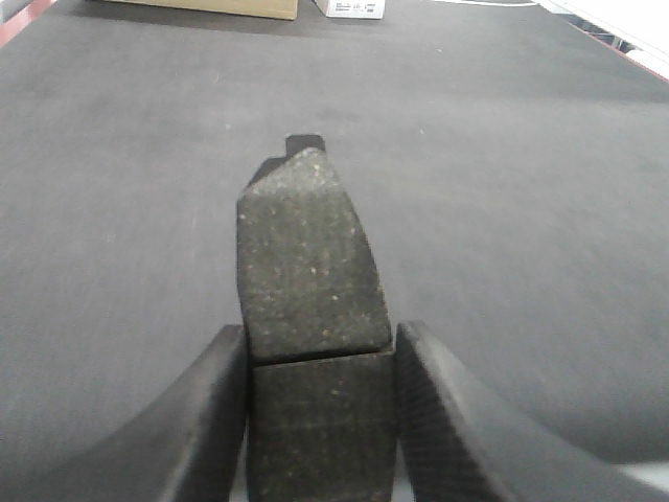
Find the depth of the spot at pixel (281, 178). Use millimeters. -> About 140 millimetres.
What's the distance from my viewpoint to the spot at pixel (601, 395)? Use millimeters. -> About 404 millimetres.
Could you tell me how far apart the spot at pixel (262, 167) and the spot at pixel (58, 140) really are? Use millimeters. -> About 557 millimetres.
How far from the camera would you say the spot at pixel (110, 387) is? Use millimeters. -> About 354 millimetres.
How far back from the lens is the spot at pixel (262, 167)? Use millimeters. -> About 145 millimetres.
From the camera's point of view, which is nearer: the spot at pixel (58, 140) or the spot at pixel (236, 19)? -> The spot at pixel (58, 140).
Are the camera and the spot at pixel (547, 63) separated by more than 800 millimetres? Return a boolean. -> True
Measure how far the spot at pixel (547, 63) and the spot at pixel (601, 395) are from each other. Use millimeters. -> About 883 millimetres.
